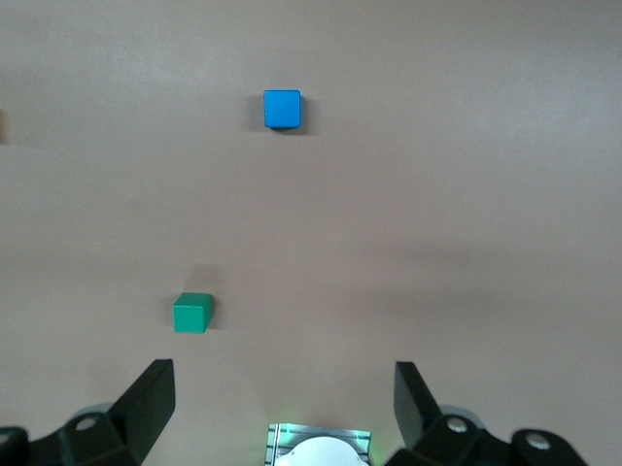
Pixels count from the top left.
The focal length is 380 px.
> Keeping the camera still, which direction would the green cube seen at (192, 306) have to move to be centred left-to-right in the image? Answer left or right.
right
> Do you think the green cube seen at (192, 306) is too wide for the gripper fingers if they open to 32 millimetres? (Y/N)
Y
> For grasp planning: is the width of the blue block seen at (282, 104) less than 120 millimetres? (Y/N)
Y
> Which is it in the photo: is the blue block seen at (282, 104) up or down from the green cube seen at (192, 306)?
up
